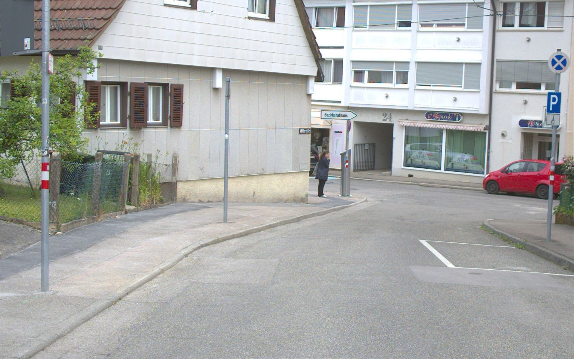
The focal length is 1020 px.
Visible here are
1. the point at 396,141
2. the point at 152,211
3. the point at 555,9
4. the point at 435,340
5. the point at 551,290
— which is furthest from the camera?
the point at 396,141

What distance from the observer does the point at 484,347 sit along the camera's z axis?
862 centimetres

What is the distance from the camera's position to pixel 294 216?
963 inches

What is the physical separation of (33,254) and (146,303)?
3932mm

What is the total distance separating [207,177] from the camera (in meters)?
26.2

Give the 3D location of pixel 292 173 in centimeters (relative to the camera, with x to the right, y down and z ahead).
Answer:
(21, -7, 2922)

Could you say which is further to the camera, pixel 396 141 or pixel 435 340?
pixel 396 141

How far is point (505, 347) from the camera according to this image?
28.6 ft

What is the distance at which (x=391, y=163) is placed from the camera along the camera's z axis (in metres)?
54.9

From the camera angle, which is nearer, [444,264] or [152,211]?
[444,264]

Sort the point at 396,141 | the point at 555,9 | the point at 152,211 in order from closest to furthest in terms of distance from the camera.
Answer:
the point at 152,211 < the point at 555,9 < the point at 396,141

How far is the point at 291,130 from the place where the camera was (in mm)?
29219

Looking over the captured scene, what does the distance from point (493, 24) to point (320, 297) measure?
37.4 m

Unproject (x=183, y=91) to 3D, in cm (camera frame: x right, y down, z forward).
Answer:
(-251, -205, 2524)

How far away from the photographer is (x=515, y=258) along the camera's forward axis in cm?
1789

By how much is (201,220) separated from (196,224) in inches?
40.5

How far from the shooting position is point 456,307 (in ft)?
36.2

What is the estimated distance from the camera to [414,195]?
41.5 metres

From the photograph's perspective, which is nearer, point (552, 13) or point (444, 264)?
point (444, 264)

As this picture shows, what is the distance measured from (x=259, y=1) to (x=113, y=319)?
742 inches

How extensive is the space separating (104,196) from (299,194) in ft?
38.0

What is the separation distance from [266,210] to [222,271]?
38.4 feet

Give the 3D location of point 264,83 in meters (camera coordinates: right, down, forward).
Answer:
(-0.57, -2.50, 28.02)
